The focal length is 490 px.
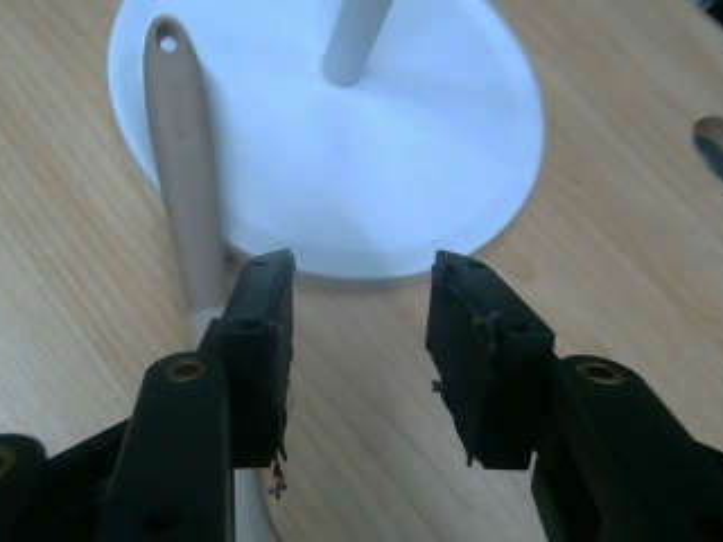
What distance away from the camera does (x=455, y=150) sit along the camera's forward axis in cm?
23.5

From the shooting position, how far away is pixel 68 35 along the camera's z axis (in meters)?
0.212

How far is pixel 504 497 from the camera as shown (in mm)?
194

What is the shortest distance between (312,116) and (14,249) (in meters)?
0.134

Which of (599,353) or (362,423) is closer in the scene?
(362,423)

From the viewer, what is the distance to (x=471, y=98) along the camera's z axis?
0.250m

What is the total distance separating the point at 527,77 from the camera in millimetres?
266

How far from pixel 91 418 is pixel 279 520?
0.243 ft

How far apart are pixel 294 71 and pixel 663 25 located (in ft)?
0.826

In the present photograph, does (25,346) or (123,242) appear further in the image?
(123,242)

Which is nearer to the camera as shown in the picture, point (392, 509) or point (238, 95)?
point (392, 509)

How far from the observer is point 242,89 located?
21.6 centimetres

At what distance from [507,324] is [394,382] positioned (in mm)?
126

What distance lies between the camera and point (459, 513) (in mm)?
187

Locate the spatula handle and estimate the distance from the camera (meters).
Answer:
(188, 184), 0.174 meters

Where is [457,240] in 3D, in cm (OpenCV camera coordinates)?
(4.1, -1.3, 21.6)

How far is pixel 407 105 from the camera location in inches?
9.33

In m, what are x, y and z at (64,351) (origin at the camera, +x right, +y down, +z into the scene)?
(-0.107, 0.029, 0.166)
